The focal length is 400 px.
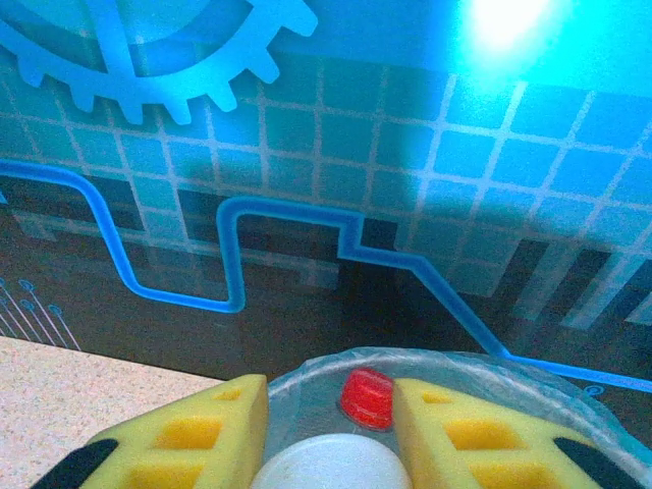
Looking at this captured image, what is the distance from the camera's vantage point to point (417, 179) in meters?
0.269

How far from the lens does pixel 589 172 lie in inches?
9.55

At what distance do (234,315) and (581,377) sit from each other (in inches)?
13.53

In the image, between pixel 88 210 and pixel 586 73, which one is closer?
pixel 586 73

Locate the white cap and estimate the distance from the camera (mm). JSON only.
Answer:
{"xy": [331, 464], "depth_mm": 74}

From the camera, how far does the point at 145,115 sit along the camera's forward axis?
0.898ft

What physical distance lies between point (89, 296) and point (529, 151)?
44.7 centimetres

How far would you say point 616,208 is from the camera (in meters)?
0.255

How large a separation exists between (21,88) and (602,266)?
43.3 centimetres

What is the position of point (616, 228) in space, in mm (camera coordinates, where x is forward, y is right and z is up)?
(265, 194, 13)

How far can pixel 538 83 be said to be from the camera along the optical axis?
0.705ft

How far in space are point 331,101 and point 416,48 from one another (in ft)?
0.187

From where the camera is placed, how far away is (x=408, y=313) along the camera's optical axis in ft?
1.181

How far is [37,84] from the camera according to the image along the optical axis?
0.894 ft

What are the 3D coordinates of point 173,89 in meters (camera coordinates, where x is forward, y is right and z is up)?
(0.257, -0.100, 0.103)

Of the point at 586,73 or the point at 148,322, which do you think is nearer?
the point at 586,73

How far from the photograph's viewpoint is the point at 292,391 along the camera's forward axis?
0.207 m

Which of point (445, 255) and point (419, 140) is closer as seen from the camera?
point (419, 140)
